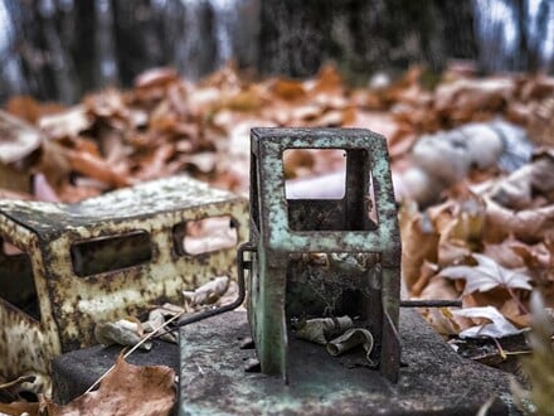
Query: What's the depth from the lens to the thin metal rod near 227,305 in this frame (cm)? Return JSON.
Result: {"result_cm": 52.2}
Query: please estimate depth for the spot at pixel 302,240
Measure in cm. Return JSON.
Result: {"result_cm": 48.0}
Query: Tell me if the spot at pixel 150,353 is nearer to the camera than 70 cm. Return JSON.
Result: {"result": true}
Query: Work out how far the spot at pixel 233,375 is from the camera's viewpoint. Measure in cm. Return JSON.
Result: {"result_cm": 49.1}
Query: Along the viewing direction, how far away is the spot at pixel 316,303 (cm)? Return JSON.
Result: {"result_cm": 53.5}
